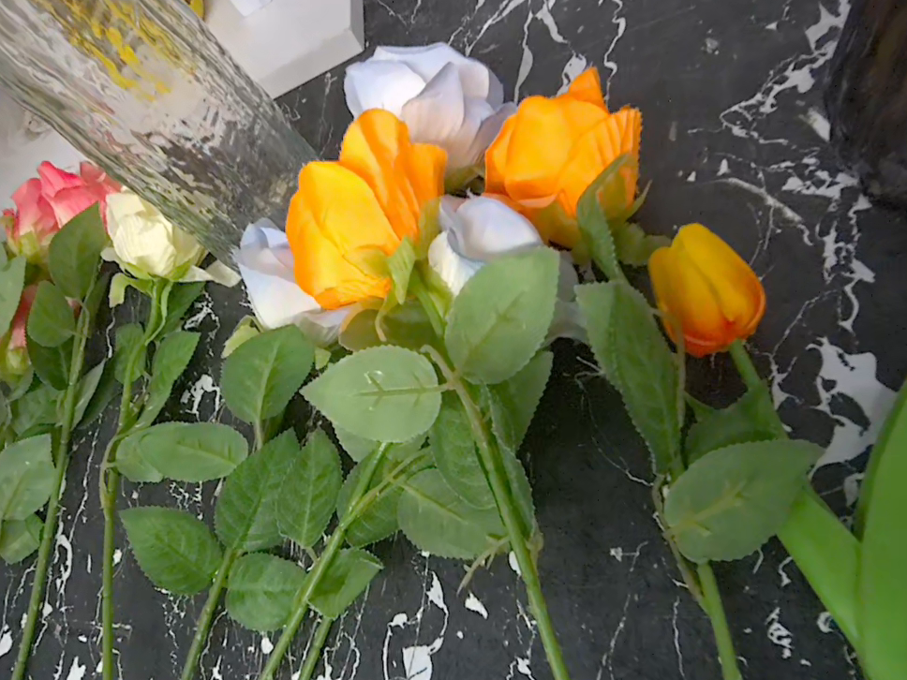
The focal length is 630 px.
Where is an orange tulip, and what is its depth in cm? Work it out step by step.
Location: (706, 287)
Opposite edges: (661, 249), (744, 338)
Apparent span = sqrt((744 - 661)^2 + (338 - 249)^2) = 122 px
True span ≈ 4.2 cm
Depth = focal length * true span / apparent span = 630 * 4.2 / 122 = 21.7 cm
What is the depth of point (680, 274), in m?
0.23
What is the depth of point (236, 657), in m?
0.31
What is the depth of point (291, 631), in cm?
28.5
